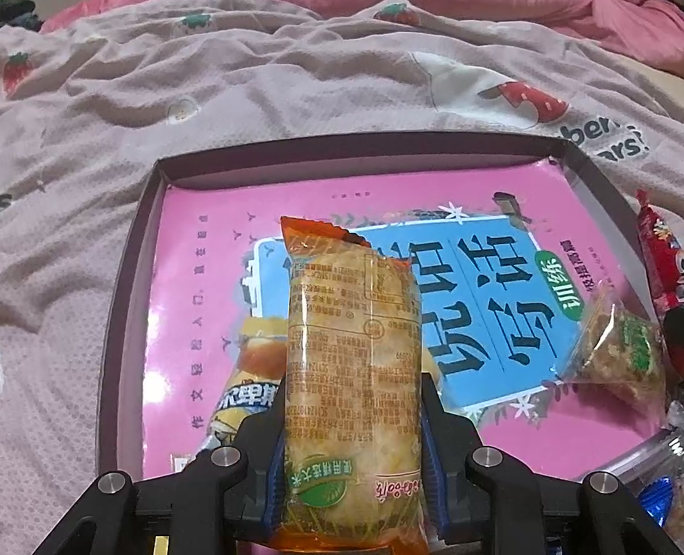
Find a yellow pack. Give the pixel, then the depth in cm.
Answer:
(250, 375), 13.9 cm

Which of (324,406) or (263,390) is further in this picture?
(263,390)

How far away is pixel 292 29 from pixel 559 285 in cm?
41.9

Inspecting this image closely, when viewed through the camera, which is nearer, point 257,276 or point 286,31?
point 257,276

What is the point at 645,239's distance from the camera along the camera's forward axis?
0.547ft

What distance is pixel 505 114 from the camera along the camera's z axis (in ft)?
1.026

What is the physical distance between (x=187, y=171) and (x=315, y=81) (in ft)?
0.562

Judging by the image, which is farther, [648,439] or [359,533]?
[648,439]

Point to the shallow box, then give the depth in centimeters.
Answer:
[131, 293], 17.0 centimeters

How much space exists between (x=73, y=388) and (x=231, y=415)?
0.100 meters

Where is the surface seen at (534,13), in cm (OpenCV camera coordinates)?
(39.6, -56.0, 60.1)

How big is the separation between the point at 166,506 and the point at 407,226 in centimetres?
19.4

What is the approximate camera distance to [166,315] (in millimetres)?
182

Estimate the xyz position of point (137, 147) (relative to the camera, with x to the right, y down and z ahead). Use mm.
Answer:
(-166, -105, 270)

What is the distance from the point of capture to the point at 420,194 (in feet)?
0.799

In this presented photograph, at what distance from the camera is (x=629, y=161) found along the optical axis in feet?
0.880

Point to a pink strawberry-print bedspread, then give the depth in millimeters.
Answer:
(55, 136), 264 millimeters

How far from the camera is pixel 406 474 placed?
90mm

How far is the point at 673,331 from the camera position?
0.137 metres

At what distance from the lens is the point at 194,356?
0.560 ft

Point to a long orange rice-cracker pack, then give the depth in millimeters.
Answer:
(351, 381), 95 millimeters

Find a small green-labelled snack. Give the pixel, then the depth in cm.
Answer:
(621,356), 14.1 cm
